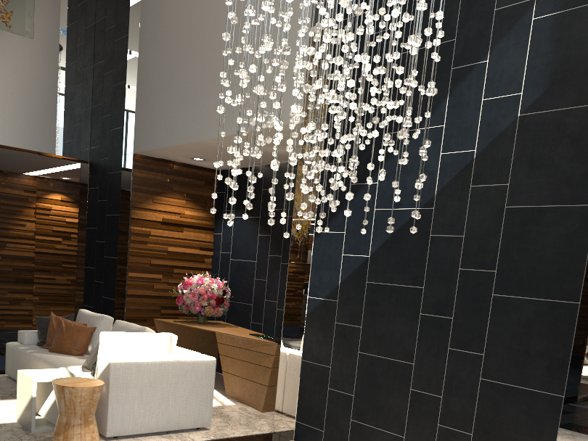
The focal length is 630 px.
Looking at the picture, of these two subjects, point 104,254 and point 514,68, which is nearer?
point 514,68

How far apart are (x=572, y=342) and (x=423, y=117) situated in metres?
1.93

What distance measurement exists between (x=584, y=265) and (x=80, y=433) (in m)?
3.62

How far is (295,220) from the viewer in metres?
5.72

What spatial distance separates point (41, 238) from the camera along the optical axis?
11.6 m

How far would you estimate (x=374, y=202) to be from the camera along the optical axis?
16.5ft

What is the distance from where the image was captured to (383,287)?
4839 mm

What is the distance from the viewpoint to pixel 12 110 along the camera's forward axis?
8606mm

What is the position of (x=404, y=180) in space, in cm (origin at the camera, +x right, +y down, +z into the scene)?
(81, -28, 484)

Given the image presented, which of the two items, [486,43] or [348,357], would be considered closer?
[486,43]

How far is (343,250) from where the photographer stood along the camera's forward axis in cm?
521

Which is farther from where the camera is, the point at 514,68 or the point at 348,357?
the point at 348,357

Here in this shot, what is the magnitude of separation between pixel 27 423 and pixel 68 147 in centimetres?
505

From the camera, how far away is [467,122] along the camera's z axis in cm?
451

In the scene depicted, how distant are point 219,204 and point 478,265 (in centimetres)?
524

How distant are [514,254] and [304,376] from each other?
7.02ft

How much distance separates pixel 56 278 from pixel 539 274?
9893 millimetres

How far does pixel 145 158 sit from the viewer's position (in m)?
8.34

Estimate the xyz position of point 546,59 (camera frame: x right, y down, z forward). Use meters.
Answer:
(1.51, -0.93, 4.15)

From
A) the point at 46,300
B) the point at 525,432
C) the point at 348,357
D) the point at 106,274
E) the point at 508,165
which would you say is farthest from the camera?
the point at 46,300

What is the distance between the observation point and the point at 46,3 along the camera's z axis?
8.98 m

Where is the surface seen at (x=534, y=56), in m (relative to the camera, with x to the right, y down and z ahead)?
(1.46, -0.95, 4.22)

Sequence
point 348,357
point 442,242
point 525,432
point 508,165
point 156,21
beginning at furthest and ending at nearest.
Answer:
1. point 156,21
2. point 348,357
3. point 442,242
4. point 508,165
5. point 525,432
